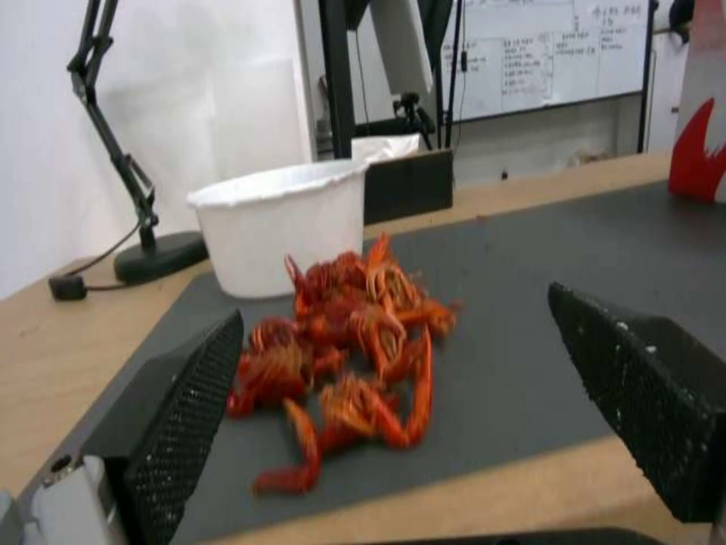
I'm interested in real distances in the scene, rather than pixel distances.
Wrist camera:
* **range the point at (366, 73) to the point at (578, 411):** 247.2 centimetres
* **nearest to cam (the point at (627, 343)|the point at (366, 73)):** The point at (627, 343)
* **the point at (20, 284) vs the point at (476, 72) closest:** The point at (20, 284)
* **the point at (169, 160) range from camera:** 73.3 centimetres
